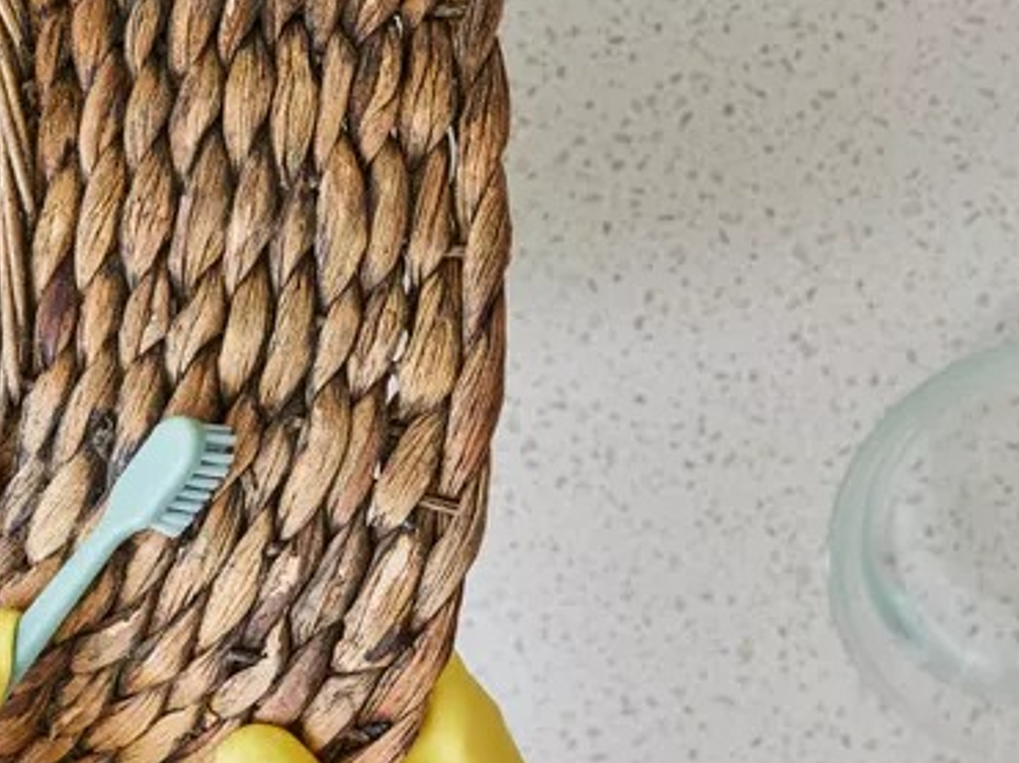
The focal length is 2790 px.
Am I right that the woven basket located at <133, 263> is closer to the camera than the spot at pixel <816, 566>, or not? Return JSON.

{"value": true}

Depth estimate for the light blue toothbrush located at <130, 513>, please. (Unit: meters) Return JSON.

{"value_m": 0.656}

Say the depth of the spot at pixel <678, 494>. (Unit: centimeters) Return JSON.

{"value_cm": 86.0}

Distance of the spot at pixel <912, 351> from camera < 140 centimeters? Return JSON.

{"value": true}

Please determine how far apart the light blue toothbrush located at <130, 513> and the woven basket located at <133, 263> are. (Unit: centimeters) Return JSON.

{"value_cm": 5.9}

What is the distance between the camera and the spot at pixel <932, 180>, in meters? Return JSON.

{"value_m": 0.851}

